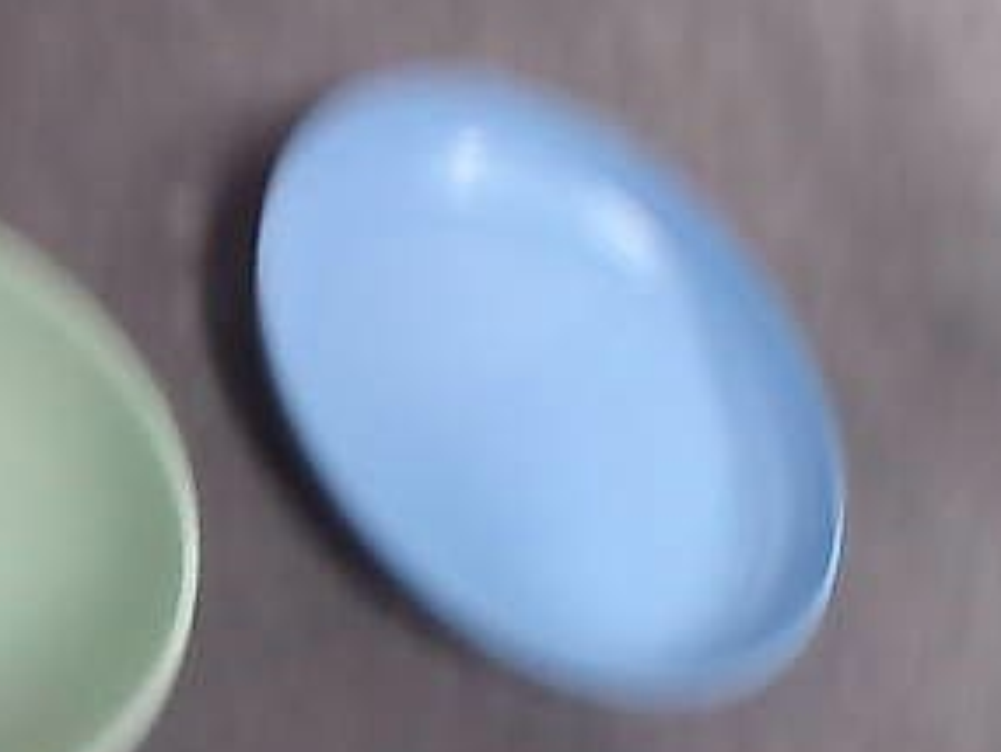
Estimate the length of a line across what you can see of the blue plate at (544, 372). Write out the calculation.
Real size ~ 20.0 cm
Edges: (307, 112), (783, 667)
Apparent size = sqrt((783 - 307)**2 + (667 - 112)**2) = 731 px
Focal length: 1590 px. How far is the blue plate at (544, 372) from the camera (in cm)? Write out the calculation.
Distance = focal length * real size / apparent size = 1590 * 20.0 / 731 = 43.5 cm
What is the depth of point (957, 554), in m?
0.571
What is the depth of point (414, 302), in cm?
44.9
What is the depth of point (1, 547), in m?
0.324
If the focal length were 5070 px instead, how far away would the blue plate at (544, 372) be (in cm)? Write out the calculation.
Distance = focal length * real size / apparent size = 5070 * 20.0 / 731 = 138.7 cm
